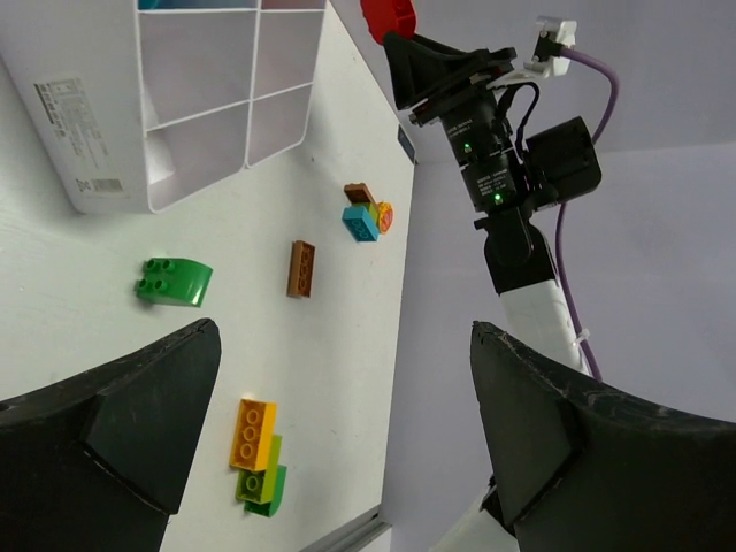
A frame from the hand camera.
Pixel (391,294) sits 84 cm from the camera.
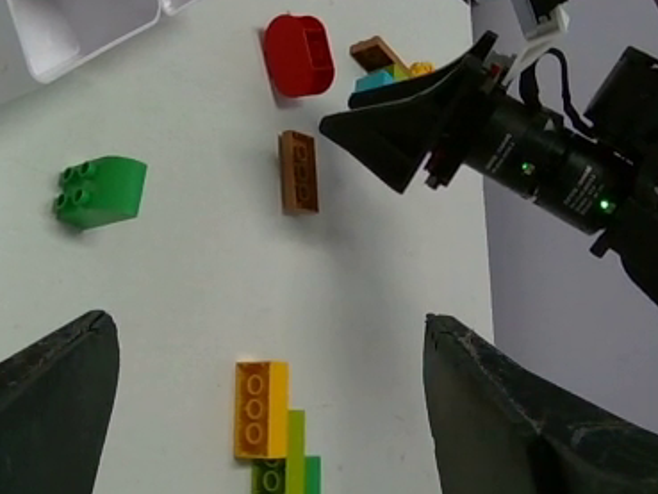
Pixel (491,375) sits 11 cm from the camera.
